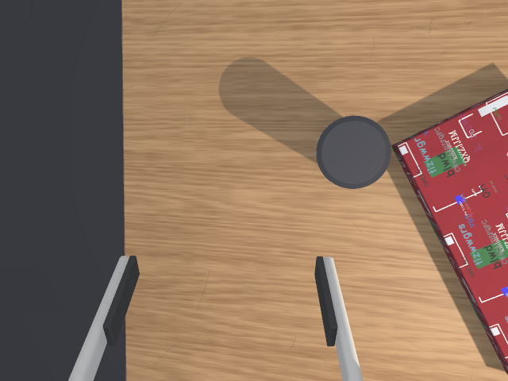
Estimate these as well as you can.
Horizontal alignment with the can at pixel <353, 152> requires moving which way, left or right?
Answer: right
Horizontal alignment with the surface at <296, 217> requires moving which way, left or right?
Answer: right
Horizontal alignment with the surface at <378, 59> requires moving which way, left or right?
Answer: right
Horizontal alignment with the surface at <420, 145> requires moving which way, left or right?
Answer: right
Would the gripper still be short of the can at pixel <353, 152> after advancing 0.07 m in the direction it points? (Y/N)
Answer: Y
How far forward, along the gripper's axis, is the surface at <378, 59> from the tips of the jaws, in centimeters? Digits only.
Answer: 30
